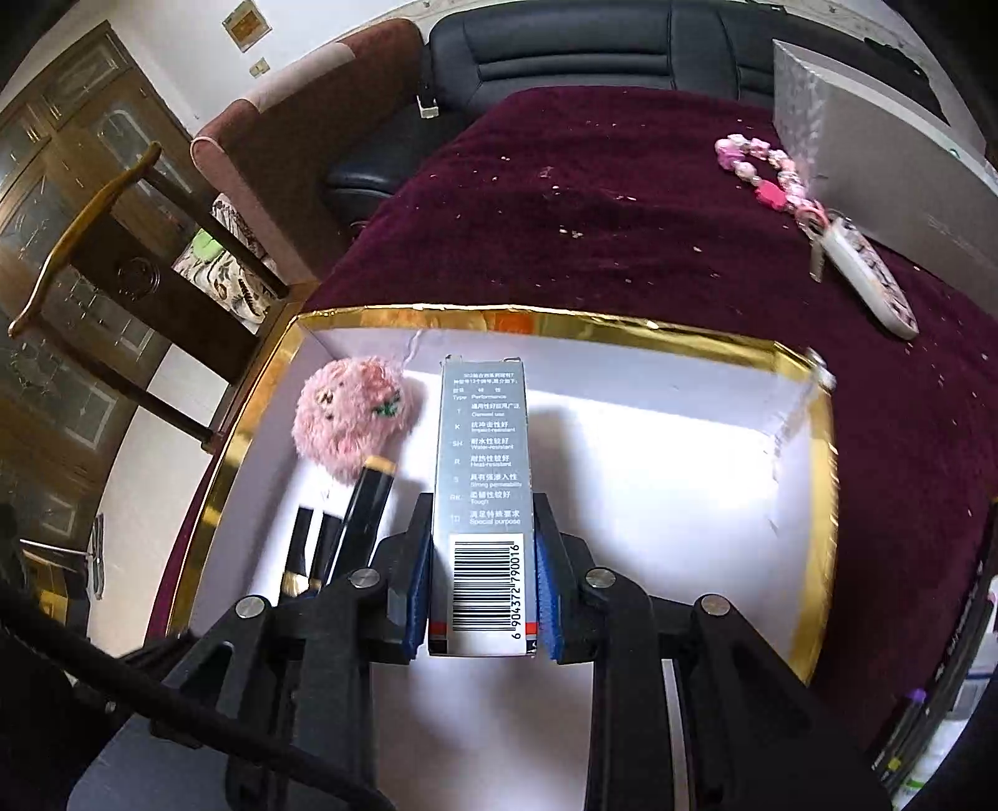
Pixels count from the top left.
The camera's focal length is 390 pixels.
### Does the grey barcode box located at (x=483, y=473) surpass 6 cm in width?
No

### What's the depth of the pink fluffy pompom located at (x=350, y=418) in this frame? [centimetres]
15.4

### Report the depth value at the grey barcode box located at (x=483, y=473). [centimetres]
10.8

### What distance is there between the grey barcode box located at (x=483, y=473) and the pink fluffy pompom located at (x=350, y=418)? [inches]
2.9

